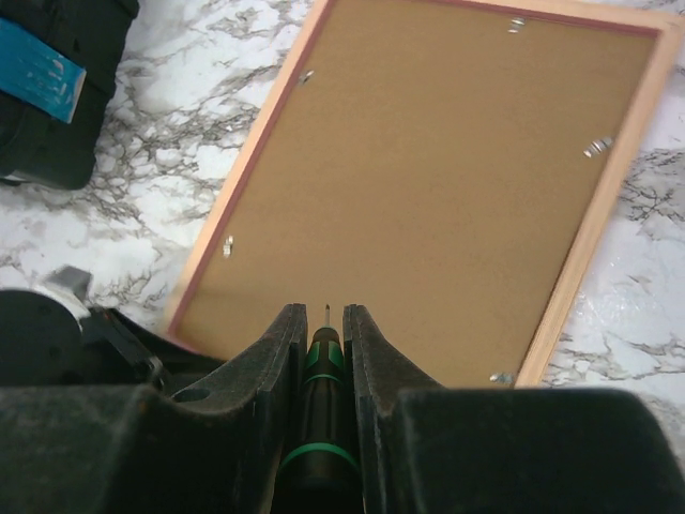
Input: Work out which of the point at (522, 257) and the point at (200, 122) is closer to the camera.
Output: point at (522, 257)
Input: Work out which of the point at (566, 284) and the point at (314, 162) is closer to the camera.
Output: point at (566, 284)
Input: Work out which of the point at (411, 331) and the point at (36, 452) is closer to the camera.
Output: point at (36, 452)
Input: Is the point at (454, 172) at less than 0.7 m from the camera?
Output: yep
